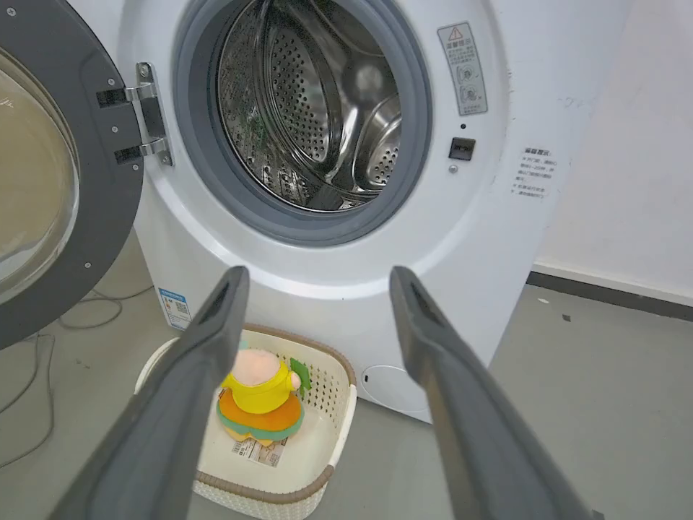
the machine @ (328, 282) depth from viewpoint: 529 millimeters
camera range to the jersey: no jersey in view
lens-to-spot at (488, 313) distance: 448 millimeters
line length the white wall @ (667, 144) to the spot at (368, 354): 716 millimeters
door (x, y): (97, 216)
